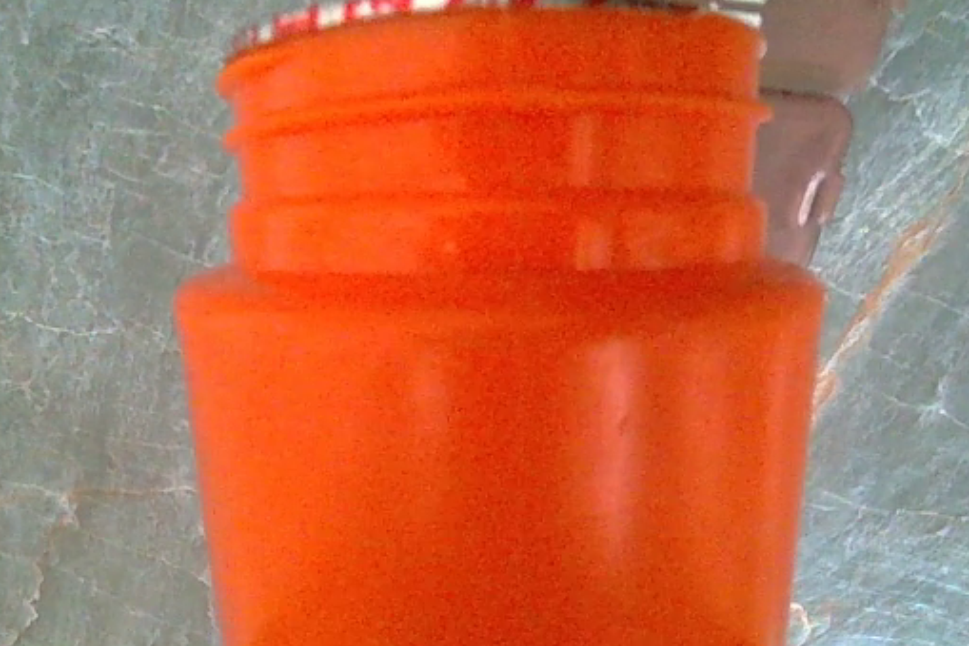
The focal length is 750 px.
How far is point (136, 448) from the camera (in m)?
0.170
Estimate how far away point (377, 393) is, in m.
0.050
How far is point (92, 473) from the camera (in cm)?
17.4
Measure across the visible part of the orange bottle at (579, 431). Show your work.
True span ≈ 5.0 cm
Endpoints: (195, 431), (808, 431)
Span in pixels = 808 − 195 = 613 px
